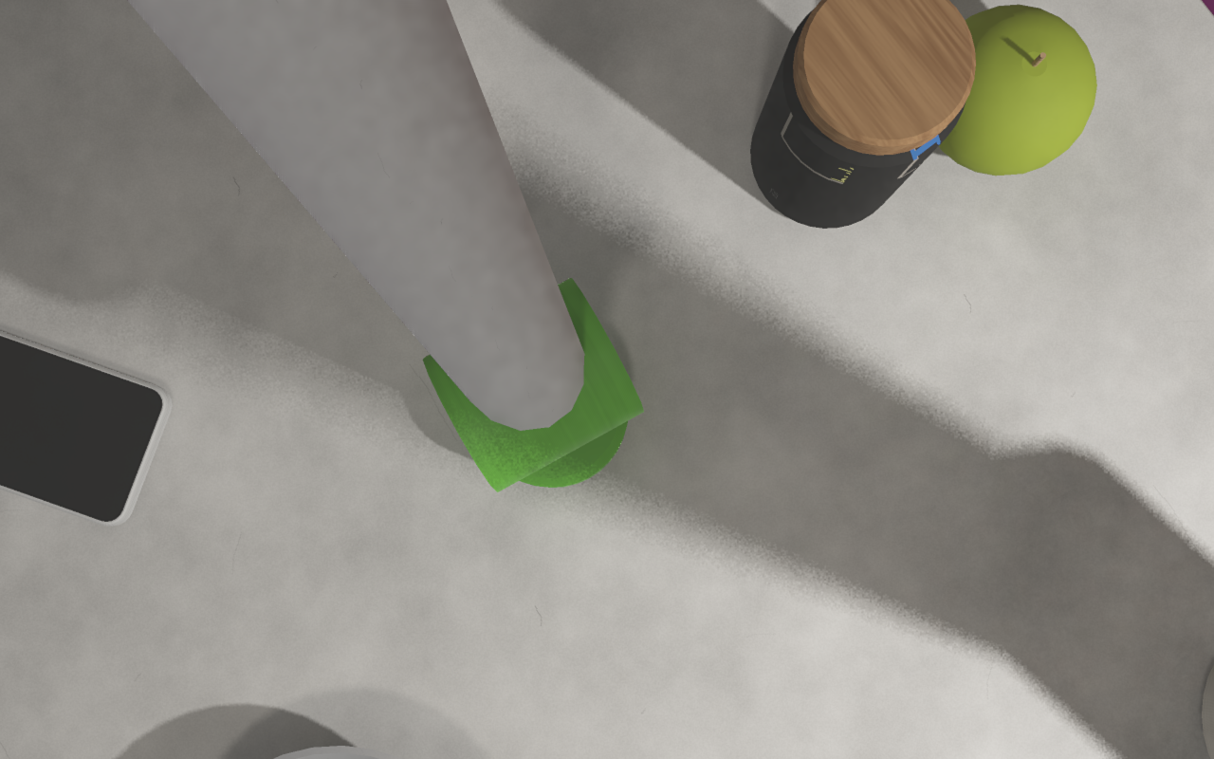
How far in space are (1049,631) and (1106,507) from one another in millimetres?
64

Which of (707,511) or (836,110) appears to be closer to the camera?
(836,110)

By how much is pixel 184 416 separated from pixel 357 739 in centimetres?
17.2

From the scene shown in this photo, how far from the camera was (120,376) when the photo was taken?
55.5cm

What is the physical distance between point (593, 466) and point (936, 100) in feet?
0.689

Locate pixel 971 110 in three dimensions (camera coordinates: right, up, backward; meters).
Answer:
(0.159, 0.117, -0.515)

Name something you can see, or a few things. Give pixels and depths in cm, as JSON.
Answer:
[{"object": "jar", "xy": [859, 105], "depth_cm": 43.9}]

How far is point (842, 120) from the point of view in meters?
0.439

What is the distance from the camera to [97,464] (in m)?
0.550

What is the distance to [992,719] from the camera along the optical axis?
0.547 meters

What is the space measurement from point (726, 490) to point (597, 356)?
193 mm

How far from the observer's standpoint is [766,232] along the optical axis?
1.867ft

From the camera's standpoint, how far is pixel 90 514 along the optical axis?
54.8 cm

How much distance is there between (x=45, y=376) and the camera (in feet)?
1.819

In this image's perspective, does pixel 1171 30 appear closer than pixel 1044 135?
No

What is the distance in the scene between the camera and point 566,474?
0.523m

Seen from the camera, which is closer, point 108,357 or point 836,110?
point 836,110

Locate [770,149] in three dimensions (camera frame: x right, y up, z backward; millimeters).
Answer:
(71, 100, -514)
